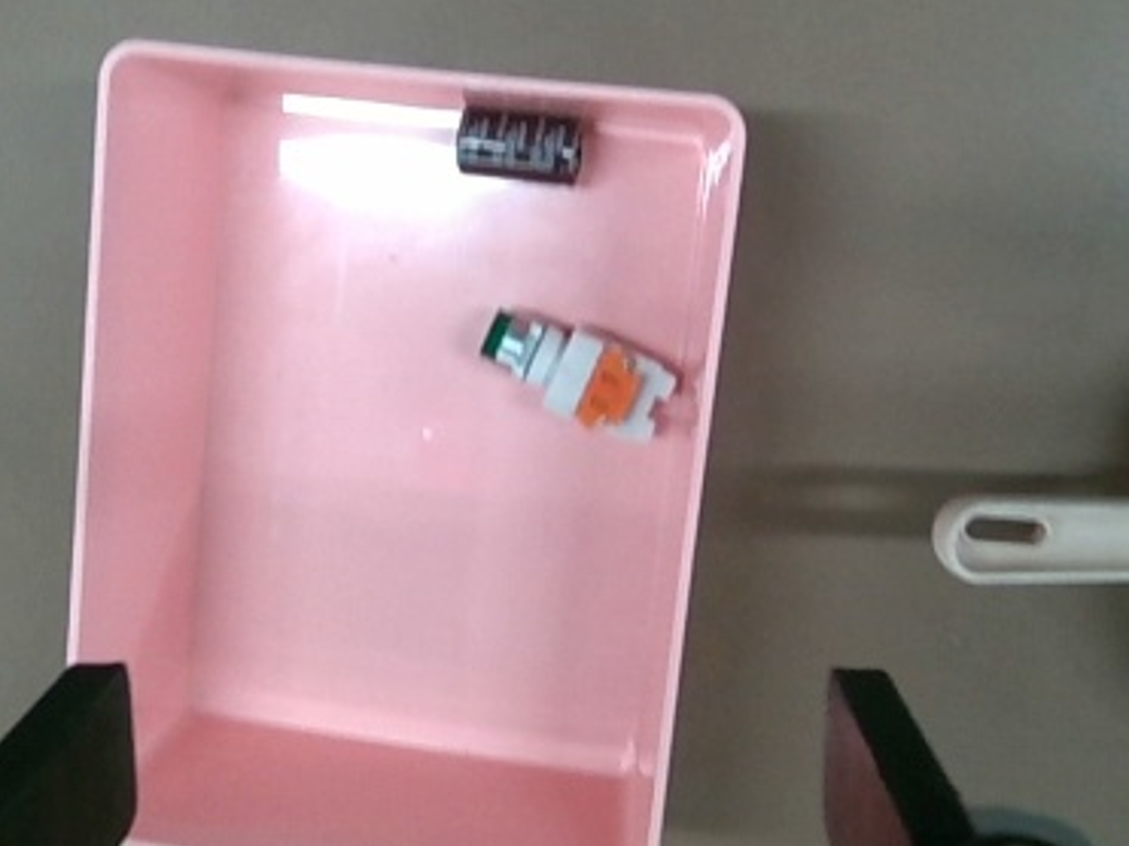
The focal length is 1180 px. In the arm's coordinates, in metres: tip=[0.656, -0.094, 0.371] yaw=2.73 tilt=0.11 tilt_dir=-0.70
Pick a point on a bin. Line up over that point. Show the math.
Bin: at (150, 461)
Where the gripper would land: (614, 389)
Error right in the image ≈ -0.201 m
Error up in the image ≈ -0.028 m
Image right, in the arm's axes = (cos(yaw), sin(yaw)) = (cos(2.73), sin(2.73)) = (-0.916, 0.400)
Image up, in the arm's axes = (-sin(yaw), cos(yaw)) = (-0.400, -0.916)
Move = error right · image right + error up · image up = -0.201 · (-0.916, 0.400) + (-0.028) · (-0.400, -0.916) = (0.195, -0.055) m
Goal = tip + move = (0.656, -0.094) + (0.195, -0.055) = (0.851, -0.149) m
Length of the move = √(0.195² + (-0.055)²) = 0.203 m
Already lined up (within 0.02 m)? 0.203 ≥ 0.02, so no
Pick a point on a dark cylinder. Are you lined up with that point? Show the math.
Dark cylinder: at (518, 141)
Where the gripper would land: (614, 389)
Error right in the image ≈ -0.039 m
Error up in the image ≈ 0.107 m
Image right, in the arm's axes = (cos(yaw), sin(yaw)) = (cos(2.73), sin(2.73)) = (-0.916, 0.400)
Image up, in the arm's axes = (-sin(yaw), cos(yaw)) = (-0.400, -0.916)
Move = error right · image right + error up · image up = -0.039 · (-0.916, 0.400) + 0.107 · (-0.400, -0.916) = (-0.007, -0.114) m
Goal = tip + move = (0.656, -0.094) + (-0.007, -0.114) = (0.649, -0.208) m
Length of the move = √((-0.007)² + (-0.114)²) = 0.114 m
Lined up (within 0.02 m)? 0.114 ≥ 0.02, so no
